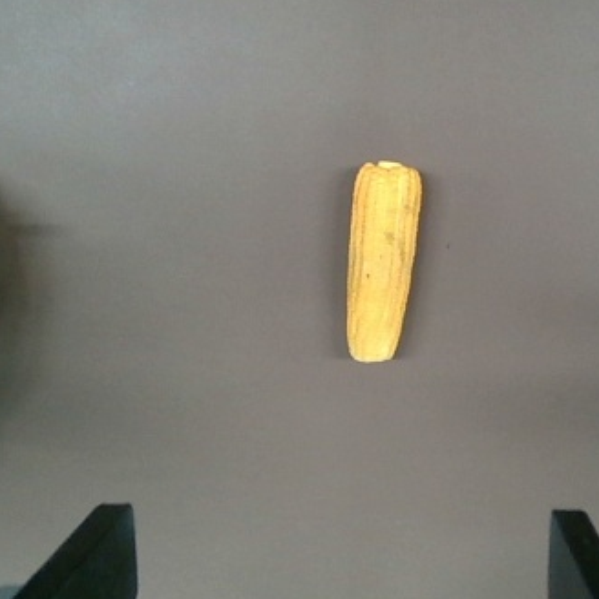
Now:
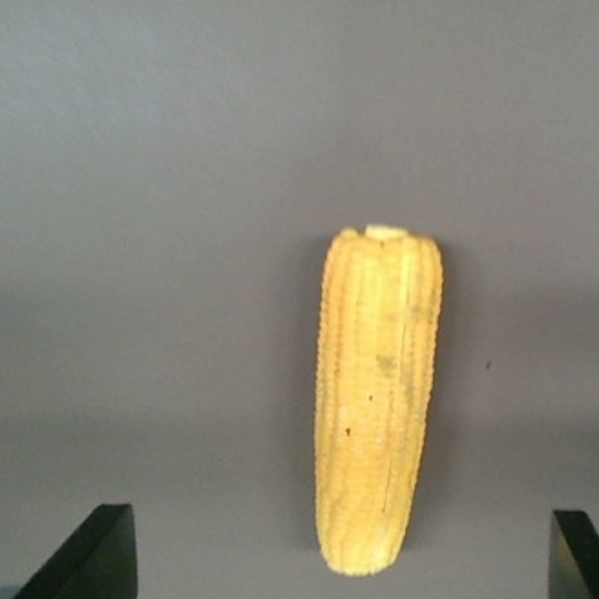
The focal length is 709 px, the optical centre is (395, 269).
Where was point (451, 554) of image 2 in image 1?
[426, 358]
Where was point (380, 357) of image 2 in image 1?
[386, 233]
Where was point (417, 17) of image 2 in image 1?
[409, 39]
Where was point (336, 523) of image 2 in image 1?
[360, 330]
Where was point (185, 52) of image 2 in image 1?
[273, 58]
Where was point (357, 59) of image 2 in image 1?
[374, 63]
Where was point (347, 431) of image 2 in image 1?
[367, 276]
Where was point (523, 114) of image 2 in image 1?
[470, 97]
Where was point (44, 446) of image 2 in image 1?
[184, 293]
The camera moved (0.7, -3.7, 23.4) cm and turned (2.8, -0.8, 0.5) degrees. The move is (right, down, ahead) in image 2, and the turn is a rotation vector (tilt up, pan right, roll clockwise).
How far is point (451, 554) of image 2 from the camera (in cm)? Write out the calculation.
Match in image 1: (426, 358)
Lens distortion: small
Corrected for the turn = (426, 358) rotated by (-2.8, 0.8, -0.5) degrees = (437, 393)
Disparity in y = 393 − 554 = -161 px
Pixels from centre = 393 − 269 = 124 px
Depth = (focal length × move down − pixels from centre × move ahead) ÷ disparity = (709 × (-3.7) − 124 × 23.4) ÷ (-161) = (-2623.3 − 2901.6) ÷ (-161) = -5524.9 ÷ (-161) = 34.3 cm
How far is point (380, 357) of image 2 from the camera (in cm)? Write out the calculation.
Match in image 1: (386, 233)
Lens distortion: small
Corrected for the turn = (386, 233) rotated by (-2.8, 0.8, -0.5) degrees = (396, 268)
Disparity in y = 268 − 357 = -89 px
Pixels from centre = 268 − 269 = -1 px
Depth = (focal length × move down − pixels from centre × move ahead) ÷ disparity = (709 × (-3.7) − (-1) × 23.4) ÷ (-89) = (-2623.3 − (-23.4)) ÷ (-89) = -2599.9 ÷ (-89) = 29.2 cm
